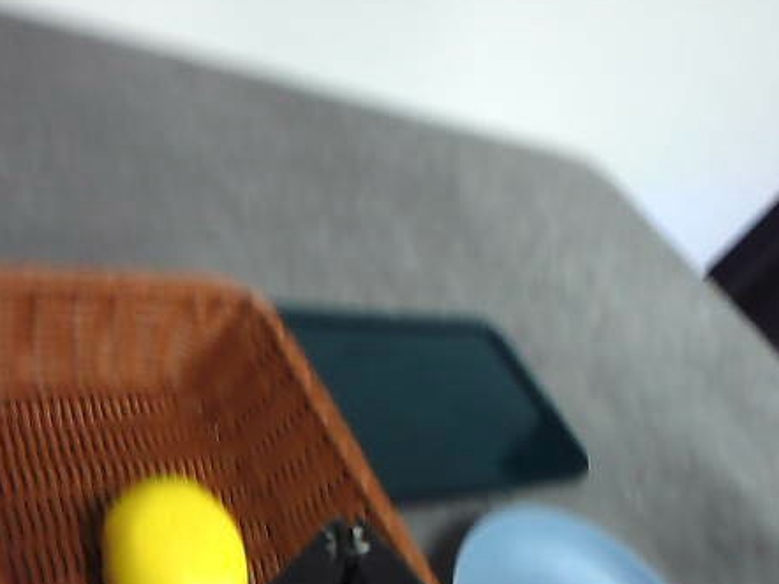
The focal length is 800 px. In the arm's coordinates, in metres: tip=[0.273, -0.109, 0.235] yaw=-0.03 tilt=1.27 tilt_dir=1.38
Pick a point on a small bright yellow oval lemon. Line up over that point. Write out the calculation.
Small bright yellow oval lemon: at (173, 563)
Going straight down, the gripper lands: below the picture
Error right in the picture ≈ 0.006 m
Error up in the picture ≈ 0.107 m
Picture right, in the arm's axes = (cos(yaw), sin(yaw)) = (cos(-0.03), sin(-0.03)) = (1.000, -0.030)
Picture up, in the arm's axes = (-sin(yaw), cos(yaw)) = (0.030, 1.000)
Move = error right × picture right + error up × picture up = 0.006 × (1.000, -0.030) + 0.107 × (0.030, 1.000) = (0.009, 0.107) m
New position = tip + move = (0.273, -0.109) + (0.009, 0.107) = (0.282, -0.002) m
Distance to move = √(0.009² + 0.107²) = 0.107 m
Lined up already (within 0.02 m)? 0.107 ≥ 0.02, so no
